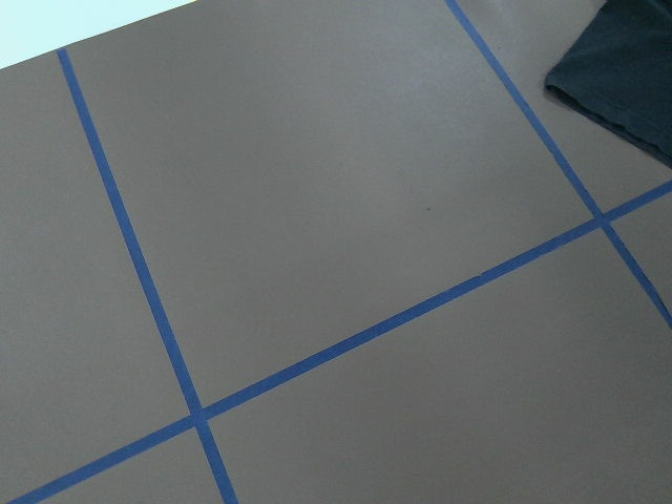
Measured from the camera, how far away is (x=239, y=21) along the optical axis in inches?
20.43

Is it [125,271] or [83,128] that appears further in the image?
[83,128]

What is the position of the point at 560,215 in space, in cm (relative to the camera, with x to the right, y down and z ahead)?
(21.1, -3.7, 46.1)

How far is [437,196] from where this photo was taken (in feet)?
1.521

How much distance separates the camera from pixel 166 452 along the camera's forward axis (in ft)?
1.276

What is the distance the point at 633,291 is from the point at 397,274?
8.43 inches

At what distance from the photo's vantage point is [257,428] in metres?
0.396

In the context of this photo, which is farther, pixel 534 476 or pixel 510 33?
pixel 510 33

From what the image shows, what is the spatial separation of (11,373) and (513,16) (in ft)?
1.970

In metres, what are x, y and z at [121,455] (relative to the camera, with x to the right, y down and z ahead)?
(-0.171, 0.159, 0.387)

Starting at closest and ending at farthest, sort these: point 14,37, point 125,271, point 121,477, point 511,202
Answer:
point 121,477
point 125,271
point 511,202
point 14,37

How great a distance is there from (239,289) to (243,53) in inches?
9.93

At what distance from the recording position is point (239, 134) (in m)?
0.478

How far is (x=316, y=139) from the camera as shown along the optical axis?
1.572ft

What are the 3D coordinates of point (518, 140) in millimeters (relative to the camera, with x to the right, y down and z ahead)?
(180, -114, 485)

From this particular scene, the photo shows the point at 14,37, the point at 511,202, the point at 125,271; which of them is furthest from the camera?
the point at 14,37

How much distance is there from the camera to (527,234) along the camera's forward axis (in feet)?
1.490

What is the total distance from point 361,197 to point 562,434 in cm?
26.5

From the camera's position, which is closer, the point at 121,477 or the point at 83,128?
the point at 121,477

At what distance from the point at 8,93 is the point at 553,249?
551mm

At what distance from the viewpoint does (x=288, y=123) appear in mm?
484

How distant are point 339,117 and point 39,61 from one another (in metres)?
0.313

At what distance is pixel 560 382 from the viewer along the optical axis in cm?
41.4
